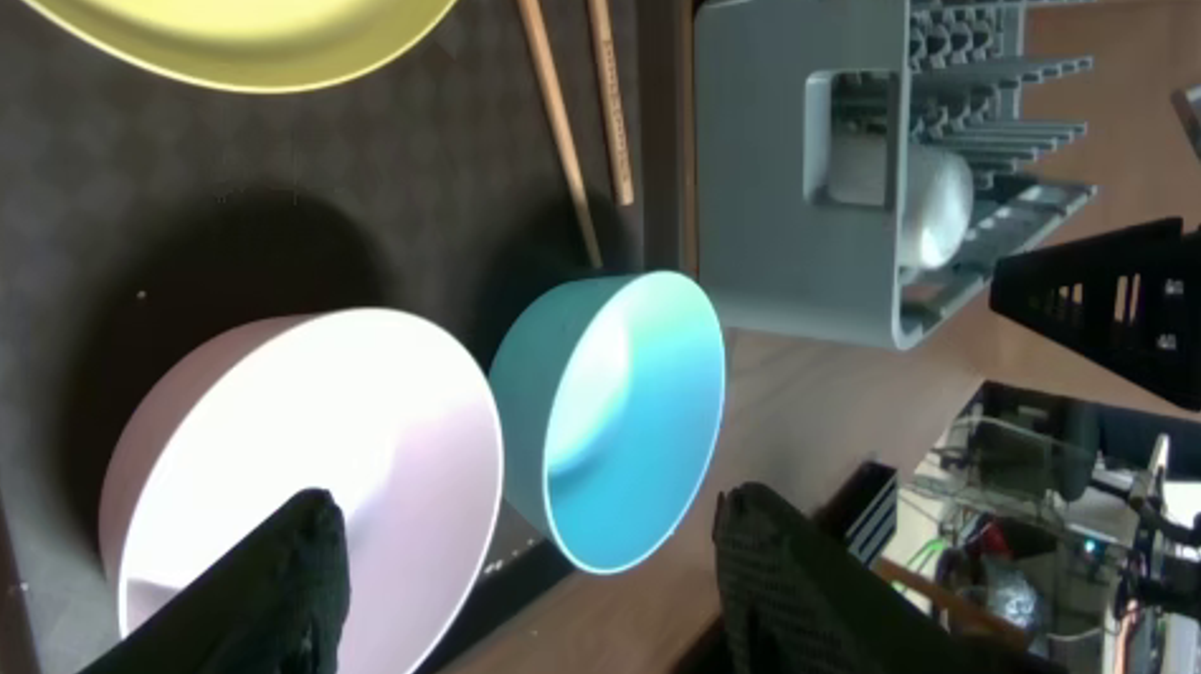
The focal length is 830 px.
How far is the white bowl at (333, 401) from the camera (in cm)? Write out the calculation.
Real size ≈ 11.4 cm
Edges: (123, 438), (489, 530)
Size in the image = √((489 − 123)² + (530 − 438)²) = 377 px
Distance = focal length × real size ÷ size in the image = 830 × 11.4 ÷ 377 = 25.1 cm
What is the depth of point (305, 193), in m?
0.26
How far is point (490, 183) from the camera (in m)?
0.31
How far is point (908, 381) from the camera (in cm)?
70.0
